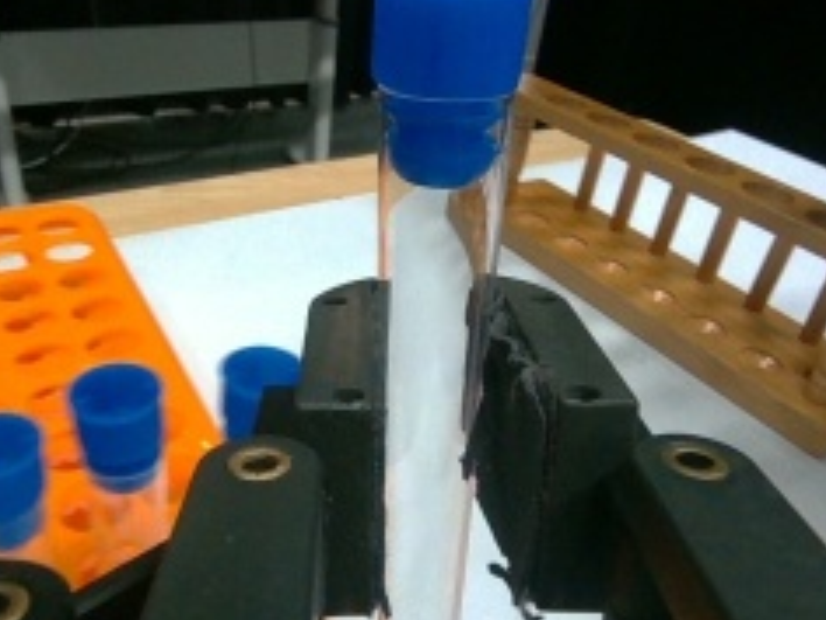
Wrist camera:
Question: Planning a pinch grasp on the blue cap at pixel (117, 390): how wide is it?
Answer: 0.014 m

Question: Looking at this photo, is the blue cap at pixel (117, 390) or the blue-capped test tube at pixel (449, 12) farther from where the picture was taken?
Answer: The blue cap

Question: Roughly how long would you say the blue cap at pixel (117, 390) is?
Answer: 0.022 m

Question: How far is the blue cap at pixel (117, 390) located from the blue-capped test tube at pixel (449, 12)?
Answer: 0.094 m

